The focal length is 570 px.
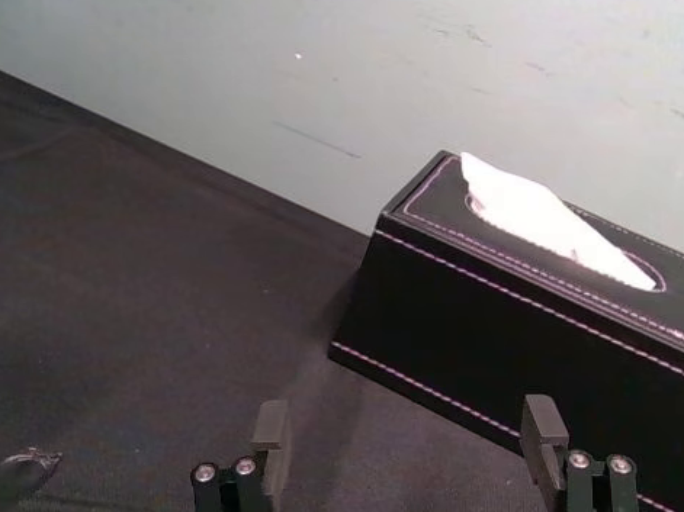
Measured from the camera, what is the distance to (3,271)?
303mm

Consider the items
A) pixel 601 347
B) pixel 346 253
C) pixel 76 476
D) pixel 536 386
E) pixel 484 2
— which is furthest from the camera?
pixel 484 2

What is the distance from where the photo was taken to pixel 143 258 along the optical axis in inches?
13.60

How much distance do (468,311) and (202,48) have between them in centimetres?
58.6

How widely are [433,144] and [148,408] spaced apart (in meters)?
0.485

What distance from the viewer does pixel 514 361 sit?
0.896 feet

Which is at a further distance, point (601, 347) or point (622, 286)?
point (622, 286)

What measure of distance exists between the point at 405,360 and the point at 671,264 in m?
0.166

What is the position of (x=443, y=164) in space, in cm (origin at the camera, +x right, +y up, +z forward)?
(6.2, 5.6, 34.6)

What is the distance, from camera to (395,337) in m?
0.295

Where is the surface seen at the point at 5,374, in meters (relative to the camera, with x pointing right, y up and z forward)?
(-0.144, -0.051, 0.252)

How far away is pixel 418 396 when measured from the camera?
305 millimetres

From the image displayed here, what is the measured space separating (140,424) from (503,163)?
0.501 metres

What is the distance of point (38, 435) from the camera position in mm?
233

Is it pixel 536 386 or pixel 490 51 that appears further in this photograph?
pixel 490 51

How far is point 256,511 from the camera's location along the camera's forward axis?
14.6cm

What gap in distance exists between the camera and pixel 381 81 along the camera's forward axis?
65.2cm

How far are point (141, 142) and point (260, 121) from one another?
0.283 metres

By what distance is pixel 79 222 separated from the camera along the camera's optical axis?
35.8cm

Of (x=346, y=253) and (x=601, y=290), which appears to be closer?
(x=601, y=290)

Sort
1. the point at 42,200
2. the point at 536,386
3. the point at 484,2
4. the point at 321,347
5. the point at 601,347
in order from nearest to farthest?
the point at 601,347 < the point at 536,386 < the point at 321,347 < the point at 42,200 < the point at 484,2

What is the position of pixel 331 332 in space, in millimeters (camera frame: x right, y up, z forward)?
(-6, -45, 337)

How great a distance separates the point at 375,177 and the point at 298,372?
436mm
